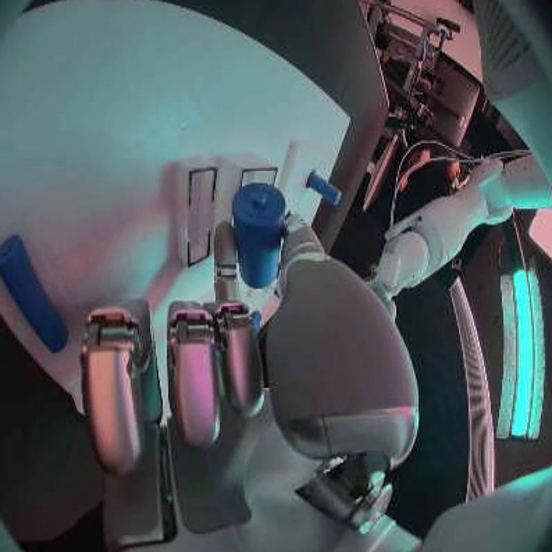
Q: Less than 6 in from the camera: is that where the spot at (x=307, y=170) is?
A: no
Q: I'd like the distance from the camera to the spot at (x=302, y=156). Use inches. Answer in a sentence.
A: The camera is 7.3 in from the spot at (x=302, y=156).
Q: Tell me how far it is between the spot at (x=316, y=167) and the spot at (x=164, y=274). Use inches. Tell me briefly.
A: 8.1 in or so.
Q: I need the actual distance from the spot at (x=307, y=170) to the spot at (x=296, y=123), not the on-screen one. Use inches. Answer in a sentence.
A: That's roughly 2.5 in.
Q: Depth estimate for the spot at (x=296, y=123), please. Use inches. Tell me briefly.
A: About 6.0 in from the camera.
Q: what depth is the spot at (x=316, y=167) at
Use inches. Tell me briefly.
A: Maybe 9.0 in.
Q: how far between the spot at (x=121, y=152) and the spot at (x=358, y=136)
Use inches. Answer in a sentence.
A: It's about 15.8 in.
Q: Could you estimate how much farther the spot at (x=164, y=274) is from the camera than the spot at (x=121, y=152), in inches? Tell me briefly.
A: Roughly 2.3 in.
